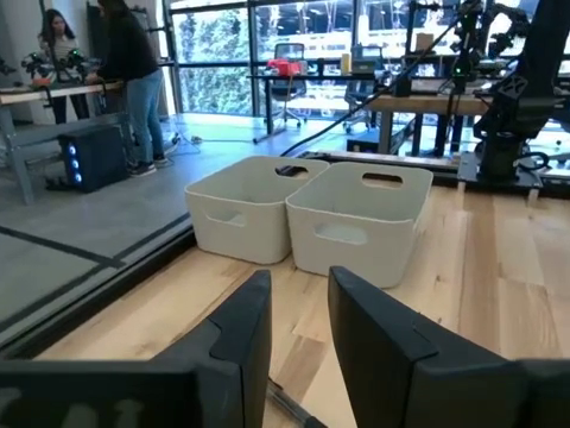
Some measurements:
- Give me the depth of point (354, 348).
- 0.08 metres
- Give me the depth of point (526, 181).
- 0.66 metres
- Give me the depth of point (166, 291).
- 0.41 metres
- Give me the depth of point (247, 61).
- 4.32 metres
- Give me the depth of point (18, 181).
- 3.03 metres
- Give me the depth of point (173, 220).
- 2.75 metres
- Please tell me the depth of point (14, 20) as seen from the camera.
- 3.75 metres
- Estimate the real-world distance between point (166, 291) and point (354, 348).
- 0.36 metres
